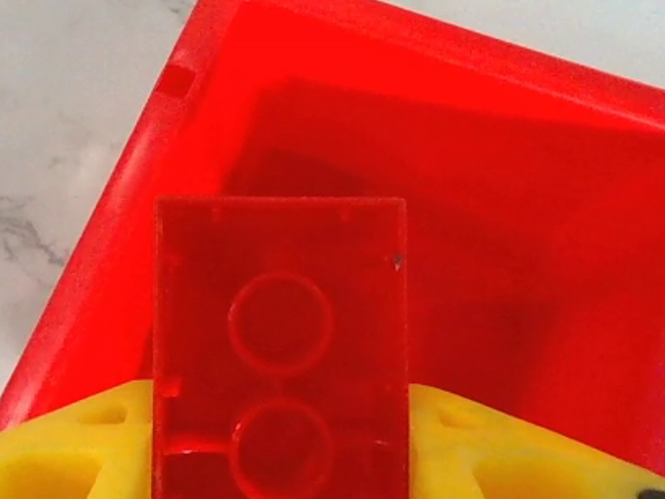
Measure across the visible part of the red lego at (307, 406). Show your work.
True span ≈ 3.3 cm
Edges: (155, 406), (407, 406)
Span in pixels = 407 - 155 = 252 px
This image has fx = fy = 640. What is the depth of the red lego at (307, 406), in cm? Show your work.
Distance = focal length * true span / span in pixels = 640 * 3.3 / 252 = 8.4 cm
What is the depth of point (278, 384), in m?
0.082
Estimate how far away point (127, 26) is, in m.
0.233
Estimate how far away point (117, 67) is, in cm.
22.8
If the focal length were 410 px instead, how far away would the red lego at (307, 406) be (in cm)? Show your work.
Distance = focal length * true span / span in pixels = 410 * 3.3 / 252 = 5.4 cm
